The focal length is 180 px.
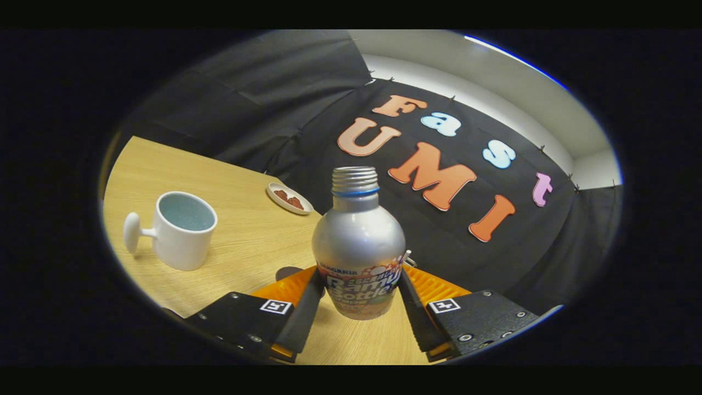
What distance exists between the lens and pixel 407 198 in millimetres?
815

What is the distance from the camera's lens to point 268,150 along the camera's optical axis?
2.831ft

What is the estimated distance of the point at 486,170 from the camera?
70.0 centimetres

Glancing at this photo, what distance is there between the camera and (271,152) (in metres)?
0.886

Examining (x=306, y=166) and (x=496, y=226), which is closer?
(x=496, y=226)

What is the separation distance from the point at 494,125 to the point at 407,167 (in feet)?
2.110

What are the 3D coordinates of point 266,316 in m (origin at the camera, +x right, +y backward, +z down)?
(-0.044, -0.063, 0.062)

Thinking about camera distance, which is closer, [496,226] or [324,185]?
[496,226]

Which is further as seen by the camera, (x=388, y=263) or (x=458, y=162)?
(x=458, y=162)

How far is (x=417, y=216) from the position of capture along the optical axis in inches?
31.13

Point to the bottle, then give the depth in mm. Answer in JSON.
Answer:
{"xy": [359, 247], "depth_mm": 102}

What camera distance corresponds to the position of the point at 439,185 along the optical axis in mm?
767

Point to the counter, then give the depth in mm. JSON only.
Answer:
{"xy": [247, 241], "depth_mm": 307}

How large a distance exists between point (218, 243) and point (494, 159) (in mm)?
1103

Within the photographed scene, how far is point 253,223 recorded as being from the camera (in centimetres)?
37.7

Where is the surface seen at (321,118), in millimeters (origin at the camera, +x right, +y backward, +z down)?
(-211, -939, -590)

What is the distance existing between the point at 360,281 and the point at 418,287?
0.133 ft

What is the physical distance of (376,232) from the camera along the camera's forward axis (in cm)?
10.6

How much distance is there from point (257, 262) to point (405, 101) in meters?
1.129
